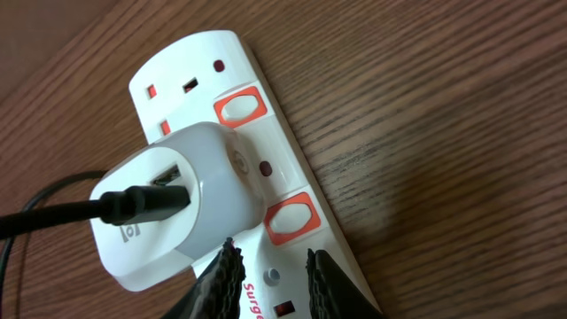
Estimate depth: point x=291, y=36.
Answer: Maybe 15 centimeters.
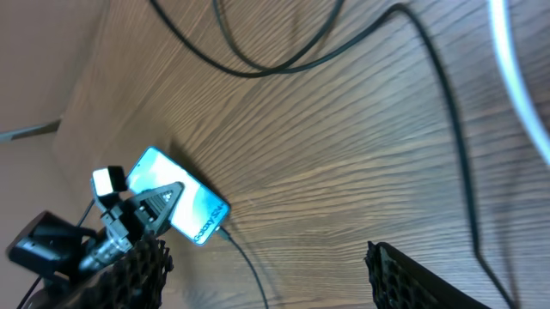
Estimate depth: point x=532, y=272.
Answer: Maybe 21 centimeters.
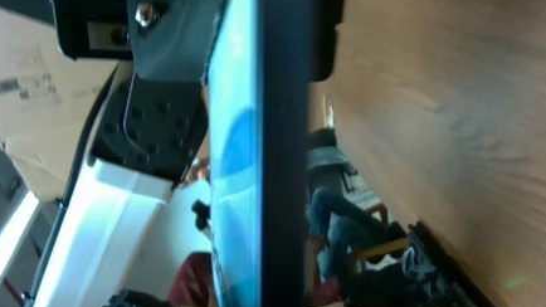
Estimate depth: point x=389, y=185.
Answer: Maybe 69 centimeters.
